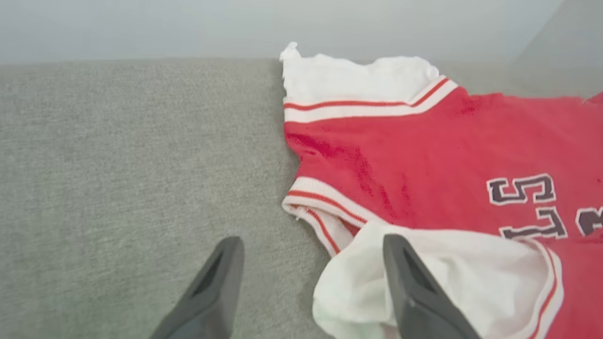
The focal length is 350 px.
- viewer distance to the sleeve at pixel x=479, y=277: 17.5 centimetres
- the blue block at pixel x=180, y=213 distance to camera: not visible
